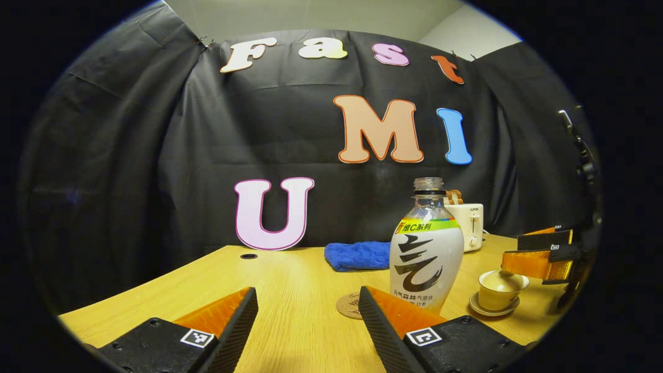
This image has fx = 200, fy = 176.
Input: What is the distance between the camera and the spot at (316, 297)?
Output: Around 27.8 centimetres.
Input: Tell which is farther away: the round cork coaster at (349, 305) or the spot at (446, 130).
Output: The spot at (446, 130).
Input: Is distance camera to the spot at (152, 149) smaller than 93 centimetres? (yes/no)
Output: Yes.
